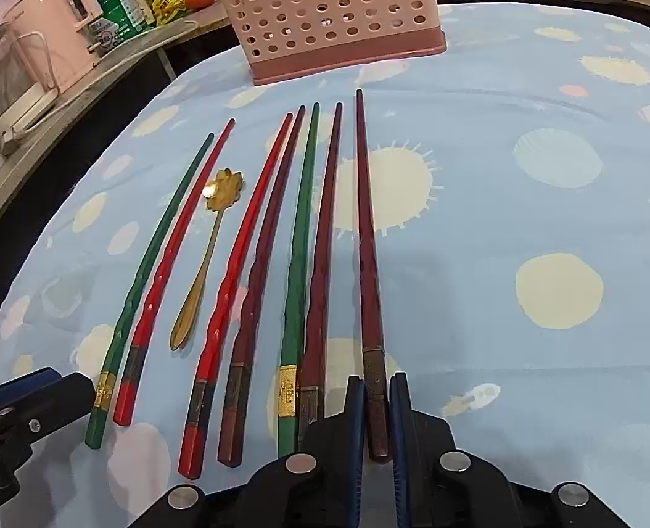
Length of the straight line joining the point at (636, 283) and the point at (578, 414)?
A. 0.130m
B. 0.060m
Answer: B
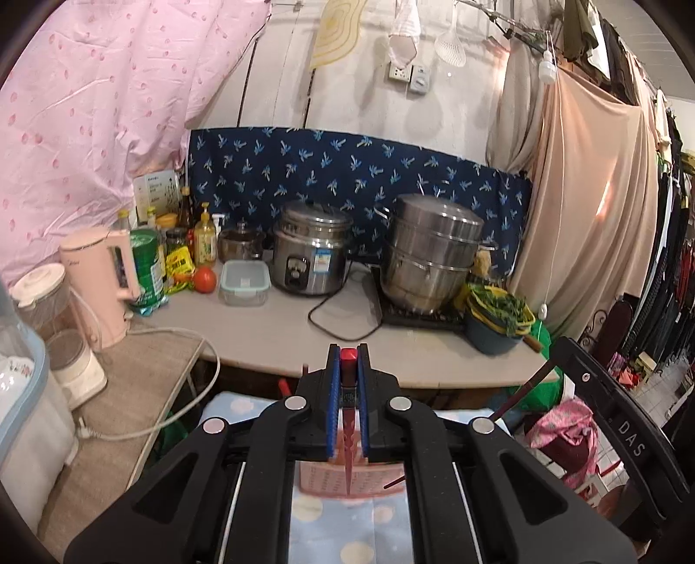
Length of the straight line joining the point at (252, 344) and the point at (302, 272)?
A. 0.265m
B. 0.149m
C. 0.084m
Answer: A
